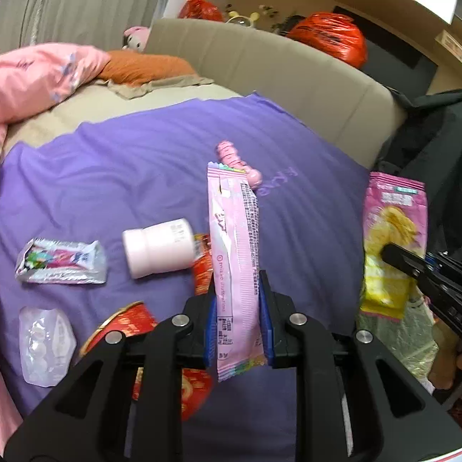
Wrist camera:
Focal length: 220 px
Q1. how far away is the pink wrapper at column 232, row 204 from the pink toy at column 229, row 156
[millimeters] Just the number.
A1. 294

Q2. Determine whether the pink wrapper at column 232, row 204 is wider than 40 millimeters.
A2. Nope

